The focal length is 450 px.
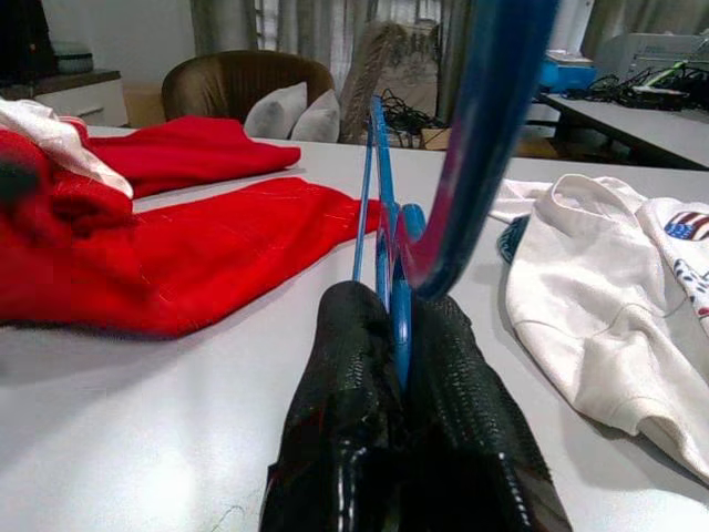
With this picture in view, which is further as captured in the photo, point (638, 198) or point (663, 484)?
point (638, 198)

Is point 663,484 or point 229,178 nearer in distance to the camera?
point 663,484

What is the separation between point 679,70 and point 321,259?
1.288 meters

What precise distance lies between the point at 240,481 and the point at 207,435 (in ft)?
0.098

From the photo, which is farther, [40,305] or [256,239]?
[256,239]

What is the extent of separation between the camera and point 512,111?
0.043m

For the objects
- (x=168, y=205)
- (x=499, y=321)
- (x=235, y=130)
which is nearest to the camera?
(x=499, y=321)

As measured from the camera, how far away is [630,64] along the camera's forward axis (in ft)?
3.990

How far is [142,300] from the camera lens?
0.264 meters

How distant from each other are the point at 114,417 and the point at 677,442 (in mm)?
259

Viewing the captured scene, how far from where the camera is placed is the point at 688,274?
0.276 m

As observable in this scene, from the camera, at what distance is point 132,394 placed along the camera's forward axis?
0.223 meters

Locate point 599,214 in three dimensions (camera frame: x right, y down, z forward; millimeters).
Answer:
(187, -35, 342)

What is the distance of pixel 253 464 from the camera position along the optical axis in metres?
0.194

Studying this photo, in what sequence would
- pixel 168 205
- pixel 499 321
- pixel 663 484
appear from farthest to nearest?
pixel 168 205
pixel 499 321
pixel 663 484

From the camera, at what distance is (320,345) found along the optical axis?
71 millimetres

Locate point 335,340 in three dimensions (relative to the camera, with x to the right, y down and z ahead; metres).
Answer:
(-0.003, 0.013, 0.070)

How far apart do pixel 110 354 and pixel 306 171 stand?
14.05 inches

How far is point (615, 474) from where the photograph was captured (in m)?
0.198

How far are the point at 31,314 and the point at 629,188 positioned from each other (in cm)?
58.1

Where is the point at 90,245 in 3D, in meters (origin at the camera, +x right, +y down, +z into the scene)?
(-0.157, -0.009, 0.269)

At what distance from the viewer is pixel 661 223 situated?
345 mm

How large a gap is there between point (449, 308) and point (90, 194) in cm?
27.7
